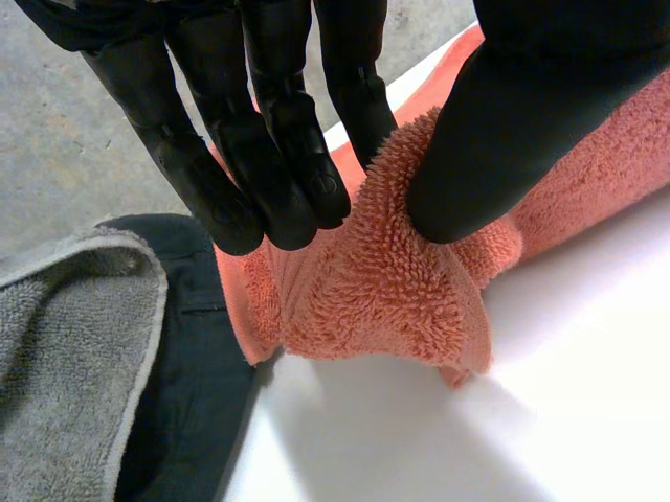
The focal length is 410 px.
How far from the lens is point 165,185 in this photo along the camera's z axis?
1.818ft

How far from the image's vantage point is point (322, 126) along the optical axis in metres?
0.64

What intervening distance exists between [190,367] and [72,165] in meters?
0.40

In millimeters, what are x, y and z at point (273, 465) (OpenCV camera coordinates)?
(-29, 100, 193)

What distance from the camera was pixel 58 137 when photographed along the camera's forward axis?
1.590 feet

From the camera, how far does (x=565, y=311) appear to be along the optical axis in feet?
0.59

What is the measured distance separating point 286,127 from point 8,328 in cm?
17.9

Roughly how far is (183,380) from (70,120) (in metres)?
0.41

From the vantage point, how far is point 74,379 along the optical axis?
210 mm

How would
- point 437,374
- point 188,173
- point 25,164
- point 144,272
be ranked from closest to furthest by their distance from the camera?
point 188,173 < point 437,374 < point 144,272 < point 25,164

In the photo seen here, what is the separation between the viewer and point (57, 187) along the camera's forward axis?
500 millimetres

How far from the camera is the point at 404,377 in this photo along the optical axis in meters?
0.19

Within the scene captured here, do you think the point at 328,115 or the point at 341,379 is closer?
the point at 341,379

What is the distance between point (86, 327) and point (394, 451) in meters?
0.17

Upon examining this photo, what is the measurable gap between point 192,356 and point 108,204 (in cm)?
38.2

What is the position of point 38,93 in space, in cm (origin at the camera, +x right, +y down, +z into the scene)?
(-33.9, -18.4, 46.4)

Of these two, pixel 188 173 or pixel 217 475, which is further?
pixel 217 475

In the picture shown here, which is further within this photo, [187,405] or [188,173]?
[187,405]

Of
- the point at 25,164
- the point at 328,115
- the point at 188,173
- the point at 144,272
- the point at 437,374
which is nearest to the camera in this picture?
the point at 188,173

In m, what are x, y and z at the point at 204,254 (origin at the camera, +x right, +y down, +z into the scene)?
(-0.085, 0.000, 0.265)

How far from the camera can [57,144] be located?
48.6cm

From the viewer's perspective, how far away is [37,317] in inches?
8.30

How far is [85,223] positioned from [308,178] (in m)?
0.51
